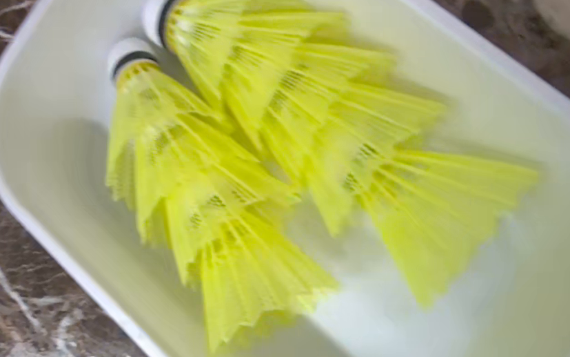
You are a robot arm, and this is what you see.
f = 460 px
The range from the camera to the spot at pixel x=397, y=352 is 23 cm.
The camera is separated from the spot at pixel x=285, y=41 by 20 cm.
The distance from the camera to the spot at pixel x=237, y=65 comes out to 21 cm.
